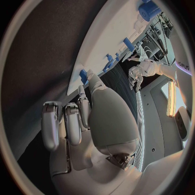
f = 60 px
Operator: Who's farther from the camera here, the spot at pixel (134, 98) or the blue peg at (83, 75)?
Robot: The spot at pixel (134, 98) is the farther one.
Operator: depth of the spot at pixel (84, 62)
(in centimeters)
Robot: 8.7 centimeters from the camera.
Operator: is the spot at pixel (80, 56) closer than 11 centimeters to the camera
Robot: Yes
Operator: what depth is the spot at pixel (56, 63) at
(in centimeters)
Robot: It's about 6.1 centimeters away.
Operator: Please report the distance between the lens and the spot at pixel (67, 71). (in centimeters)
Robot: 9.5 centimeters from the camera.
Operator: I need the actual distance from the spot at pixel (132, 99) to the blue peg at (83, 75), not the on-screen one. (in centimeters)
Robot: roughly 220.0 centimeters
